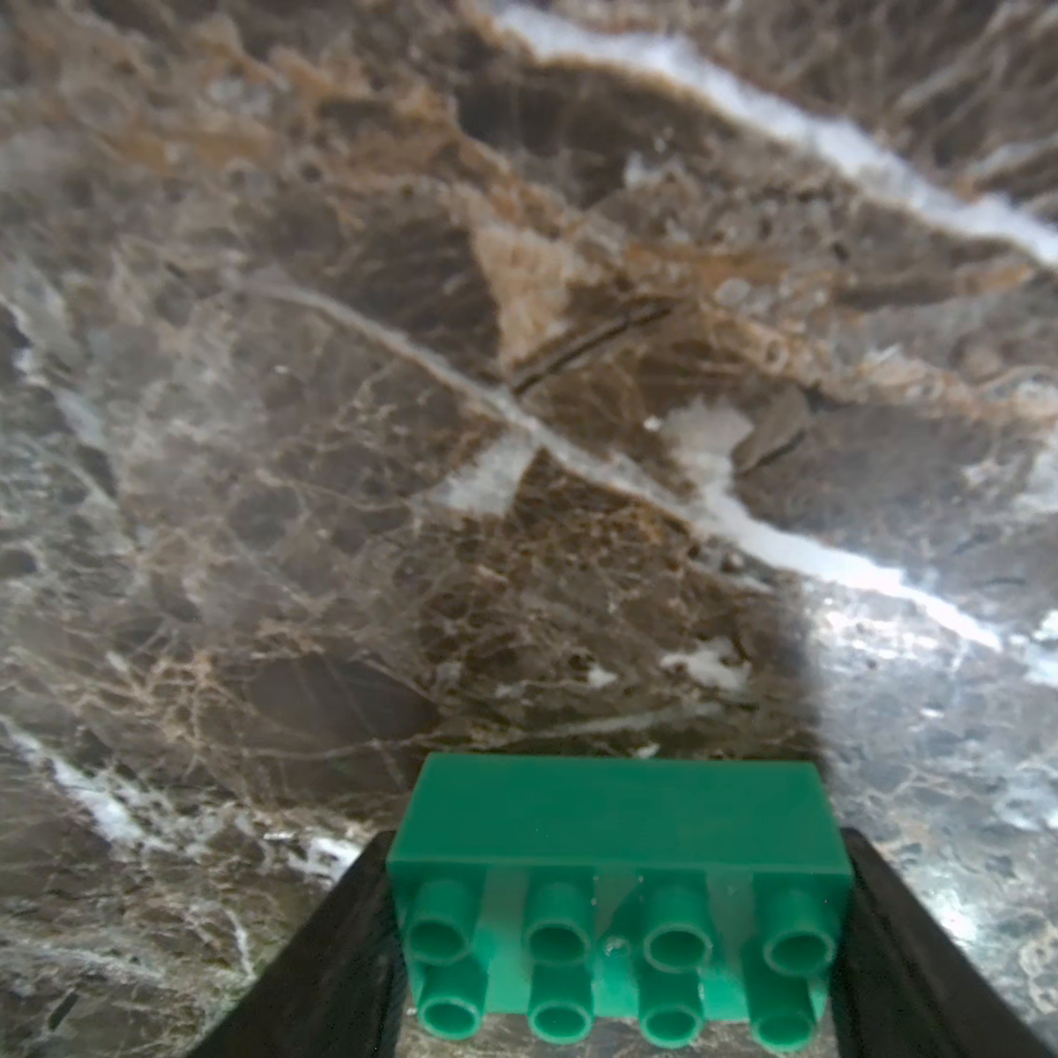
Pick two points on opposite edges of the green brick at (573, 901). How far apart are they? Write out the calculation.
Actual size ≈ 6.1 cm
Edges: (396, 897), (844, 908)
Size in pixels = √((844 − 396)² + (908 − 897)²) = 448 px
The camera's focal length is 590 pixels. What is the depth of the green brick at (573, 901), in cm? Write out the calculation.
Distance = focal length × actual size ÷ size in pixels = 590 × 6.1 ÷ 448 = 8.0 cm
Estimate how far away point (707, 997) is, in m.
0.084
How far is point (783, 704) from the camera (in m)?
0.092
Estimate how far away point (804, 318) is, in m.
0.071
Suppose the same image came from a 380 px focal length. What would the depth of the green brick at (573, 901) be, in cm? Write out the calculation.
Distance = focal length × actual size ÷ size in pixels = 380 × 6.1 ÷ 448 = 5.2 cm
